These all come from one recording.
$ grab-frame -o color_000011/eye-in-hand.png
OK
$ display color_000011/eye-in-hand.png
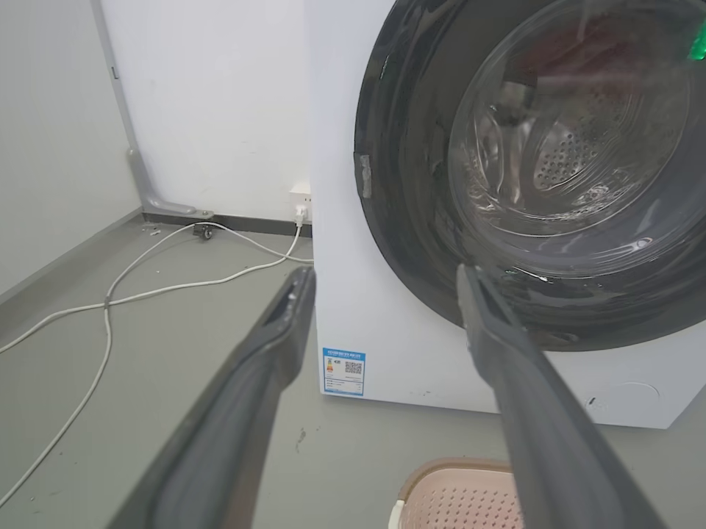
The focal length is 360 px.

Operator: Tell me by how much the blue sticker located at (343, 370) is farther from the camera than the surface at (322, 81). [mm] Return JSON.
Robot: {"answer_mm": 255}
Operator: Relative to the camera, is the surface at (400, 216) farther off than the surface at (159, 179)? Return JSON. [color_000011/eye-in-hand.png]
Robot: {"answer": false}
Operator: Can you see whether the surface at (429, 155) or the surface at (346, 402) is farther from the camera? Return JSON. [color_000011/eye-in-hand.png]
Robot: {"answer": "surface at (346, 402)"}
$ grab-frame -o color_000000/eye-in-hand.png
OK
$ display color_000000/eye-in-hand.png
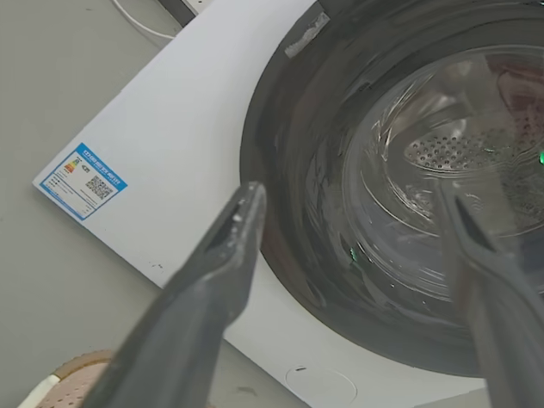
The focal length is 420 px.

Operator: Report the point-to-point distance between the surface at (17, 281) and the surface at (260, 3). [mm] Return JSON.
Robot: {"answer_mm": 454}
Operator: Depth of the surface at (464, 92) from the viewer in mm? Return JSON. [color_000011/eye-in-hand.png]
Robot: {"answer_mm": 363}
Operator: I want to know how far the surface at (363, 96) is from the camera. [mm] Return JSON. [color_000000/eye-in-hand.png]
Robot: {"answer_mm": 387}
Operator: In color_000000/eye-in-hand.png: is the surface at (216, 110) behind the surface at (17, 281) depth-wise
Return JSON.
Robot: {"answer": false}
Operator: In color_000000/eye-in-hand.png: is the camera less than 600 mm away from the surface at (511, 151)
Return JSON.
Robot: {"answer": true}
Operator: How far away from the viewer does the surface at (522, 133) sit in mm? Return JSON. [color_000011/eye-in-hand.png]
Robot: {"answer_mm": 411}
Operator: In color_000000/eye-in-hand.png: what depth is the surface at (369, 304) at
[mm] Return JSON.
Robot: {"answer_mm": 505}
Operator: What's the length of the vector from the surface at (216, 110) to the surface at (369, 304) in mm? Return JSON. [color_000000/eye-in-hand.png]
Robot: {"answer_mm": 283}
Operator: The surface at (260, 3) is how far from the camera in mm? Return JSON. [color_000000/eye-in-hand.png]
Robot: {"answer_mm": 381}
